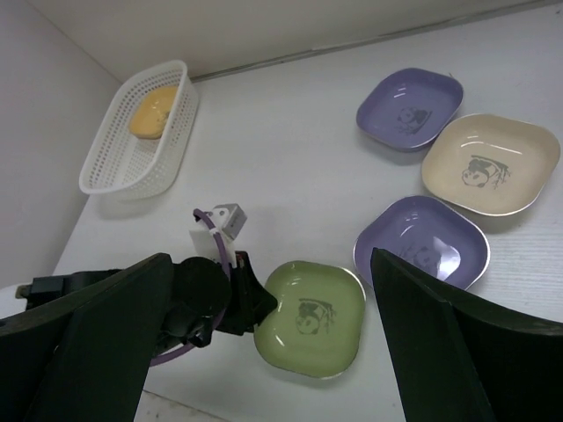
**Question:** Estimate the camera's range to the cream plate at (488, 162).
**Answer:** Approximately 47.8 cm

**Question:** Judge whether the green plate at (313, 322) lies more than 30 cm away from the camera.
**Answer:** Yes

**Question:** Check whether the spot at pixel (461, 377) lies at a greater depth than the spot at pixel (473, 231).
**Answer:** No

**Question:** Tell me the distance from the viewpoint to the spot at pixel (121, 404).
**Answer:** Approximately 10.3 cm

**Question:** I'm wondering how far the spot at pixel (544, 316) is from the green plate at (313, 322).
**Answer:** Approximately 26.7 cm

**Question:** If you measured straight from the cream plate at (488, 162) to the spot at pixel (121, 404) with a ruler, what would you get?
**Answer:** Approximately 51.8 cm

**Question:** What is the true 3D distance from the spot at pixel (12, 328) to the spot at pixel (290, 263)?
**Answer:** Approximately 45.0 cm

